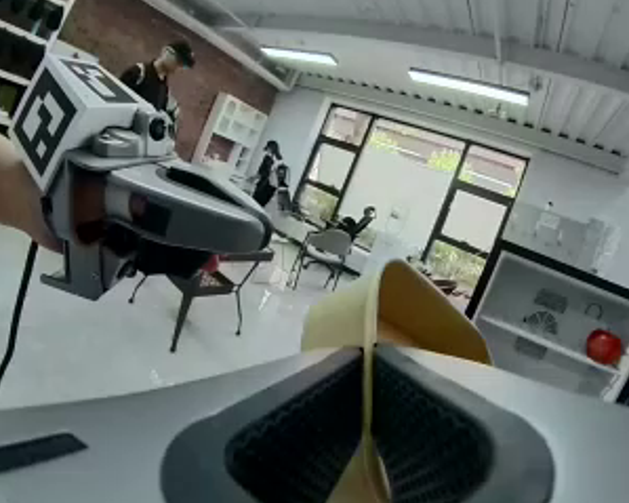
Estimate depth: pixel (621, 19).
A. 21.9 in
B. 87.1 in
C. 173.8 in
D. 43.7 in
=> D
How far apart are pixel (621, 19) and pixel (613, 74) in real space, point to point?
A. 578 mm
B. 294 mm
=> A
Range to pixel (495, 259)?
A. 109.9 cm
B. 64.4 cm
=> B
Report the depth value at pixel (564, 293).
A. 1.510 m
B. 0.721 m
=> B
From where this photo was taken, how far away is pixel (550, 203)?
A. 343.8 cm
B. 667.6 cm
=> A
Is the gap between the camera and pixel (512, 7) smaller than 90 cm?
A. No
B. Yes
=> A
